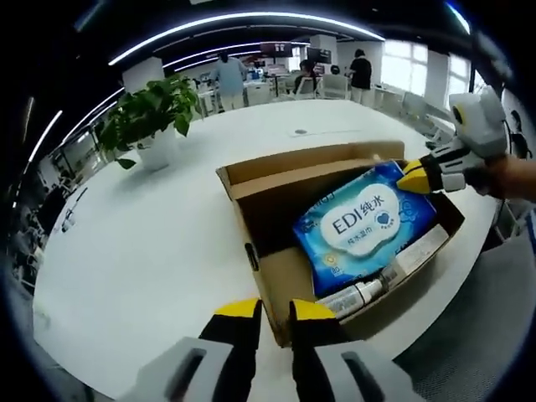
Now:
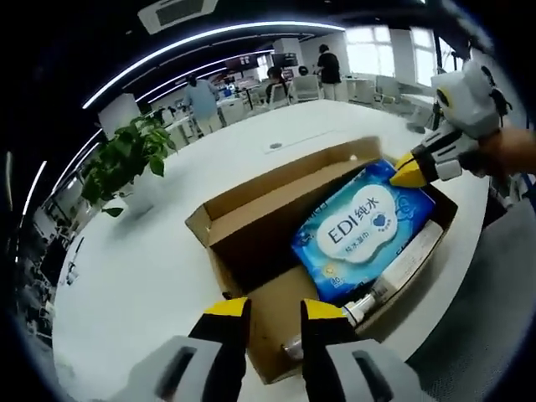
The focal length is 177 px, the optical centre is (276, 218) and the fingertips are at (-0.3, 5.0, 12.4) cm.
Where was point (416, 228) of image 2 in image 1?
[416, 232]
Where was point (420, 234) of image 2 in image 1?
[424, 237]
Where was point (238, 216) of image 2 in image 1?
[258, 183]
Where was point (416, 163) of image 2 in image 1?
[424, 171]
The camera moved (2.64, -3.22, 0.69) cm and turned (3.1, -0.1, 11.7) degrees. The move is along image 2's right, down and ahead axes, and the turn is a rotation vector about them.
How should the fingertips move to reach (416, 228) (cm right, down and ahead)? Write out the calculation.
Match in image 1: (416, 232)
Lens distortion: too large to triangulate
Estimated depth ≈ 15.4 cm
Right of the camera ≈ 15.9 cm
Down from the camera ≈ 1.1 cm
Offset = (right, down, depth) − fingertips = (15.9, 1.1, 15.4) − (-0.3, 5.0, 12.4) = (16.2, -3.9, 3.0) cm
Is that point where the fingertips would close? no
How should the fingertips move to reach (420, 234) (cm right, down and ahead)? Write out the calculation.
Match in image 1: (424, 237)
Lens distortion: too large to triangulate
Estimated depth ≈ 15.8 cm
Right of the camera ≈ 17.2 cm
Down from the camera ≈ 2.0 cm
Offset = (right, down, depth) − fingertips = (17.2, 2.0, 15.8) − (-0.3, 5.0, 12.4) = (17.5, -3.0, 3.4) cm
Is that point where the fingertips would close? no
